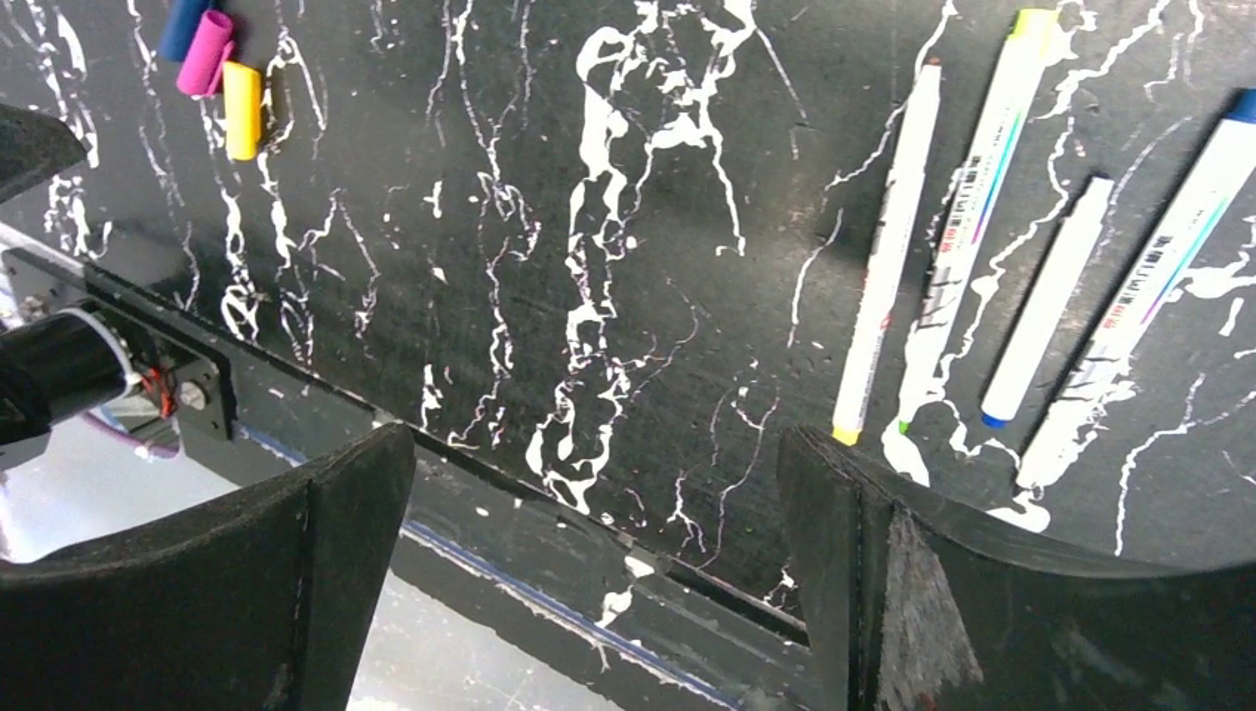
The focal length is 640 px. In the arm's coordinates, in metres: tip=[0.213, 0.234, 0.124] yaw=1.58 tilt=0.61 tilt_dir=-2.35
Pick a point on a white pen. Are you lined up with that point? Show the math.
White pen: at (1083, 222)
Spot straight below the gripper: (732, 289)
Gap right in the picture ≈ 0.102 m
Gap up in the picture ≈ 0.038 m
Picture right, in the arm's axes = (cos(yaw), sin(yaw)) = (cos(1.58), sin(1.58)) = (-0.009, 1.000)
Picture up, in the arm's axes = (-sin(yaw), cos(yaw)) = (-1.000, -0.009)
Move = gap right × picture right + gap up × picture up = 0.102 × (-0.009, 1.000) + 0.038 × (-1.000, -0.009) = (-0.039, 0.102) m
Goal = tip + move = (0.213, 0.234) + (-0.039, 0.102) = (0.174, 0.336) m
Length of the move = √((-0.039)² + 0.102²) = 0.109 m
Lined up (within 0.02 m)? 0.109 ≥ 0.02, so no
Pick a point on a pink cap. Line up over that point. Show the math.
Pink cap: at (211, 48)
Spot straight below the gripper: (732, 289)
Gap right in the picture ≈ -0.235 m
Gap up in the picture ≈ 0.080 m
Picture right, in the arm's axes = (cos(yaw), sin(yaw)) = (cos(1.58), sin(1.58)) = (-0.009, 1.000)
Picture up, in the arm's axes = (-sin(yaw), cos(yaw)) = (-1.000, -0.009)
Move = gap right × picture right + gap up × picture up = -0.235 × (-0.009, 1.000) + 0.080 × (-1.000, -0.009) = (-0.078, -0.236) m
Goal = tip + move = (0.213, 0.234) + (-0.078, -0.236) = (0.135, -0.002) m
Length of the move = √((-0.078)² + (-0.236)²) = 0.249 m
Lined up before moving (within 0.02 m)? 0.249 ≥ 0.02, so no
